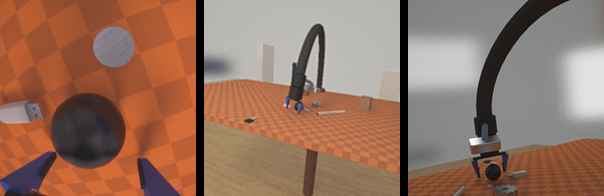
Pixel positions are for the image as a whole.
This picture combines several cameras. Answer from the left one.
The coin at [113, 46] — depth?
I'd say 7.5 cm.
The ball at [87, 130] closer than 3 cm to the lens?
Nope
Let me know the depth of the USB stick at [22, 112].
Its depth is about 9.6 cm.
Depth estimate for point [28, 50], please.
Depth: 9.0 cm.
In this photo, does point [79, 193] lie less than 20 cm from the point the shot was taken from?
Yep
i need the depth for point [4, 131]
Maybe 12.6 cm.
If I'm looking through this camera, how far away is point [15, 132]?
Around 12.1 cm.
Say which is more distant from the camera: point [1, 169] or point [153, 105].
Point [1, 169] lies farther out.
